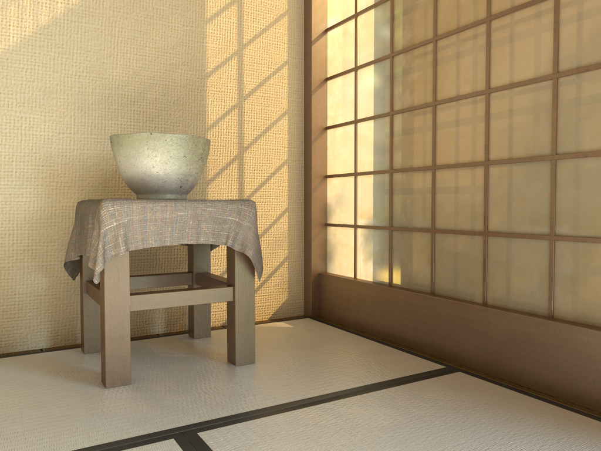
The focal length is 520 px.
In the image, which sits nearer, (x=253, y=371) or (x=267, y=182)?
(x=253, y=371)

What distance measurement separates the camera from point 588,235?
153cm

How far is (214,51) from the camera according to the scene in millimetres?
2451

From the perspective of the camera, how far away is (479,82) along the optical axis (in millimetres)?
1855

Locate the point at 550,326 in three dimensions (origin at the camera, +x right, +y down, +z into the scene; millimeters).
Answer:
(762, 309, 1588)

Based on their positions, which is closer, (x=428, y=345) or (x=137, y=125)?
(x=428, y=345)

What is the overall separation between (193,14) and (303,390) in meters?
1.75

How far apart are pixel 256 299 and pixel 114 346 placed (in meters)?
1.04

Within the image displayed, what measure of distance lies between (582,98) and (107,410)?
1.64m

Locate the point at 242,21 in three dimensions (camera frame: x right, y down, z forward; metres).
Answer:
(-0.28, -0.99, 2.52)

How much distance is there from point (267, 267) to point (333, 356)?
774 mm

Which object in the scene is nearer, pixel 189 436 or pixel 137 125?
pixel 189 436

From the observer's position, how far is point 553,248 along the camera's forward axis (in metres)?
1.62

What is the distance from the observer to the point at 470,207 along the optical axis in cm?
190

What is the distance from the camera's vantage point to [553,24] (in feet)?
5.29

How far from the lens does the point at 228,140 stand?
250 centimetres

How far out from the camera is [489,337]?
1783 mm

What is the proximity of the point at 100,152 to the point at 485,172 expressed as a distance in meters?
1.55

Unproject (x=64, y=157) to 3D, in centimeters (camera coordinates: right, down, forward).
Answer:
(-97, -28, 214)

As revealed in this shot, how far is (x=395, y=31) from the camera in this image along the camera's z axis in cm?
223

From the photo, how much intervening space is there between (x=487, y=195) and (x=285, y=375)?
938mm

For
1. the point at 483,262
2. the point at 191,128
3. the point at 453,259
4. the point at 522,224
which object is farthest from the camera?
the point at 191,128

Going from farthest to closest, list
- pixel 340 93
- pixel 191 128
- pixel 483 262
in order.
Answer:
pixel 340 93, pixel 191 128, pixel 483 262
